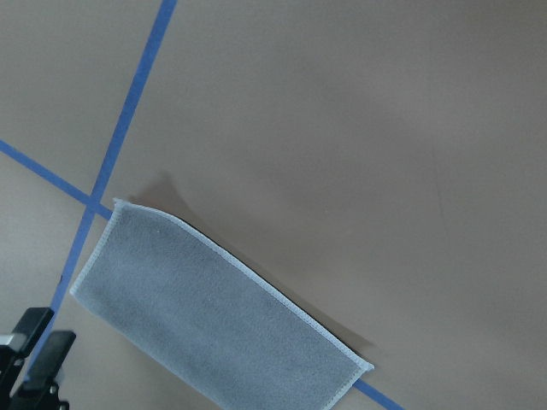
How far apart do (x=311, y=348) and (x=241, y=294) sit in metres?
0.071

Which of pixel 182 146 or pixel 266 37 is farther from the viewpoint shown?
pixel 182 146

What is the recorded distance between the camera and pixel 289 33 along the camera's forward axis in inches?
10.30

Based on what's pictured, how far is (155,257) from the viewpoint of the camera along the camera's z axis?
1.115 ft

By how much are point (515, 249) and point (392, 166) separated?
0.326ft

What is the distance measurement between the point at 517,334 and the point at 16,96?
434 millimetres

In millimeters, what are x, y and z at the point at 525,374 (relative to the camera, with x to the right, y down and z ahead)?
(184, 125, 287)

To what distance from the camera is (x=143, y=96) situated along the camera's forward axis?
0.989 feet

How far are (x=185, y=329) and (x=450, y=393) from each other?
8.90 inches

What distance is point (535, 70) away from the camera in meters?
0.233

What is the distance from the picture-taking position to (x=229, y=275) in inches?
12.79

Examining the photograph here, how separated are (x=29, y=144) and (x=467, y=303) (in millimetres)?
376

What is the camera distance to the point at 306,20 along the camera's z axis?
0.256 m

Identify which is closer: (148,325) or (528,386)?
(528,386)

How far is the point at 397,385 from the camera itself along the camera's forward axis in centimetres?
31.7

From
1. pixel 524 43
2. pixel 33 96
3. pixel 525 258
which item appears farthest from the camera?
pixel 33 96

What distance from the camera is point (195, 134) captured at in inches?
11.79

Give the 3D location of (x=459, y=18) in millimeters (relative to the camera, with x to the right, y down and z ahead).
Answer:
(111, -111, 235)

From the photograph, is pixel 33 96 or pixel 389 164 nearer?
pixel 389 164

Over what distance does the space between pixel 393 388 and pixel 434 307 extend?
81 mm

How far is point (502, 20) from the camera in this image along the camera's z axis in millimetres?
229

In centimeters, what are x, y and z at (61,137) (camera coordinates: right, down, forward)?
(-17.8, -5.6, 33.1)

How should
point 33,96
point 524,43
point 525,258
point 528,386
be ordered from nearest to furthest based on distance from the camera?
point 524,43, point 525,258, point 528,386, point 33,96
